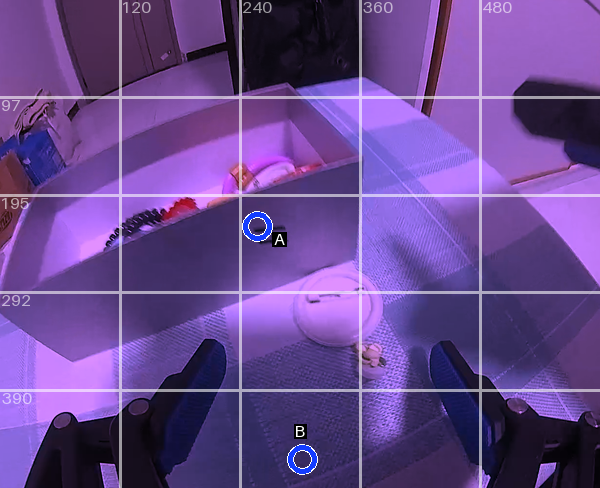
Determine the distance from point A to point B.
Close to 9 cm.
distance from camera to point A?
Maybe 11 cm.
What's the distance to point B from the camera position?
Its depth is about 10 cm.
